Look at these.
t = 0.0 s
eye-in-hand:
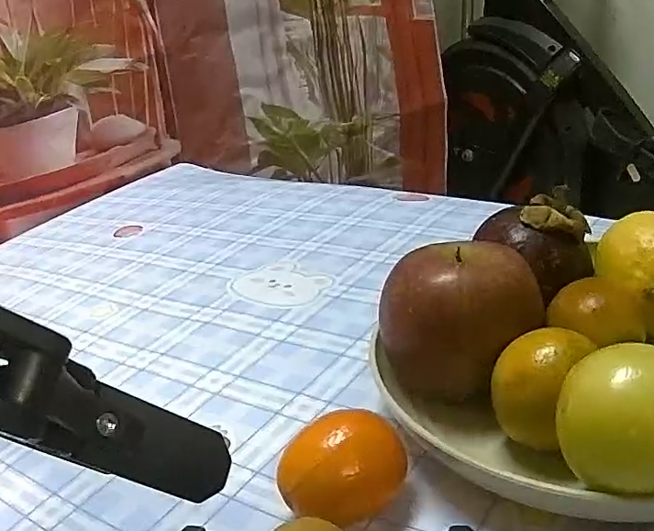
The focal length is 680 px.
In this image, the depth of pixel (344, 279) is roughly 0.381 m.
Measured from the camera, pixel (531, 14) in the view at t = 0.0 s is 1.097 m away.
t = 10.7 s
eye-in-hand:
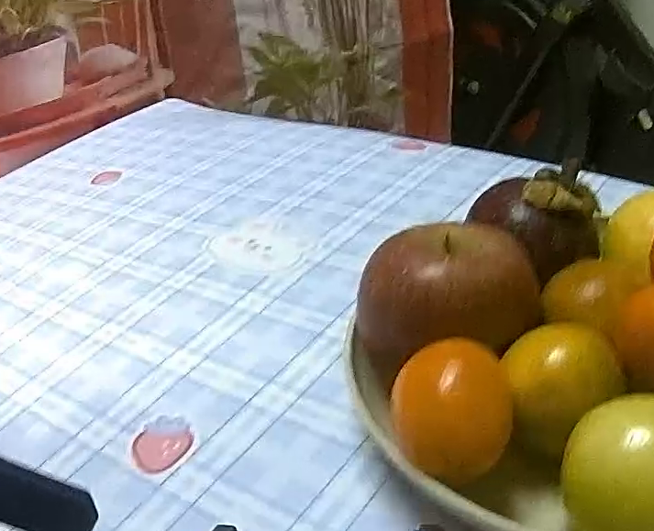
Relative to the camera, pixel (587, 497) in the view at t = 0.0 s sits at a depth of 0.171 m.
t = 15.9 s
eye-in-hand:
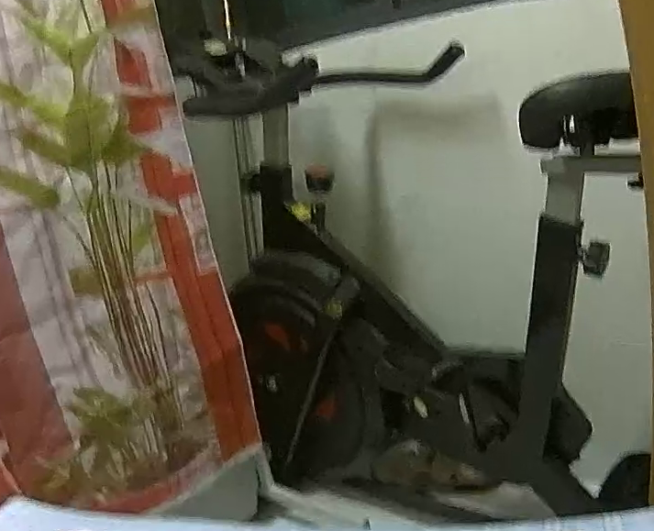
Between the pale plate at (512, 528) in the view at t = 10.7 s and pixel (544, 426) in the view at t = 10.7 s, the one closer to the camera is the pale plate at (512, 528) in the view at t = 10.7 s.
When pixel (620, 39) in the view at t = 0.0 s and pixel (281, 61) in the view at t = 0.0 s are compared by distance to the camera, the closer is pixel (281, 61) in the view at t = 0.0 s.
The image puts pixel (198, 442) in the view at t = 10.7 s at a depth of 0.236 m.
